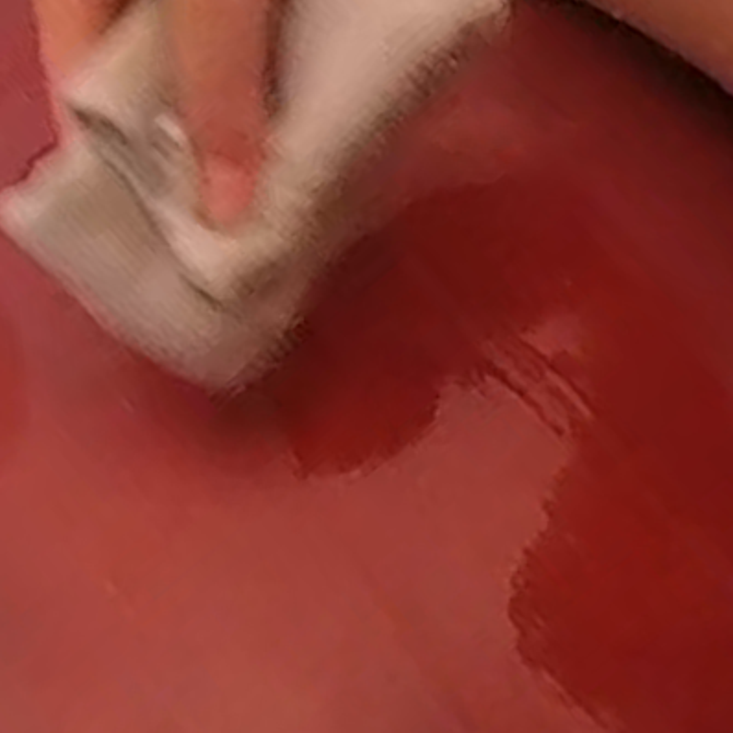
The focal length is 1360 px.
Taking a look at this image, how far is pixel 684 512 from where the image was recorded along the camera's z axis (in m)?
0.36

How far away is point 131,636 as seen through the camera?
1.155ft

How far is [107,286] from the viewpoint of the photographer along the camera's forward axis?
30.6cm

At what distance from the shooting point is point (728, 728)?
33.8 cm

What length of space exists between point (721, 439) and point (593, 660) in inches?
2.62

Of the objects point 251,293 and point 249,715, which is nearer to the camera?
point 251,293

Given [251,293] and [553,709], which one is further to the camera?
[553,709]

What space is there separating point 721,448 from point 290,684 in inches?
4.99

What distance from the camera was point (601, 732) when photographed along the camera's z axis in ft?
1.13

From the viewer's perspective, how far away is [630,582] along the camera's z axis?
0.36 meters

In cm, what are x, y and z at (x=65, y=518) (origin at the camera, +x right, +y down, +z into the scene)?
(-7.8, 3.9, 35.4)

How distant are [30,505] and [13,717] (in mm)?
51

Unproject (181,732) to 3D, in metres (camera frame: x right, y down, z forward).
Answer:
(-0.046, 0.090, 0.346)

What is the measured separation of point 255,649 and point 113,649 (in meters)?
0.04

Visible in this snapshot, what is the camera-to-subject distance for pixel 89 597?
352mm

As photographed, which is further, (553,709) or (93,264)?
(553,709)

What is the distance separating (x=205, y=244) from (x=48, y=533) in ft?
0.32

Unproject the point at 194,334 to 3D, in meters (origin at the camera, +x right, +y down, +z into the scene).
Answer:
(-0.039, -0.007, 0.309)

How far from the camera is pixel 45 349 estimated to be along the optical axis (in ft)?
1.18

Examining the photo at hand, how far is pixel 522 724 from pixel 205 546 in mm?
90

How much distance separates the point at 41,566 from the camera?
0.35m
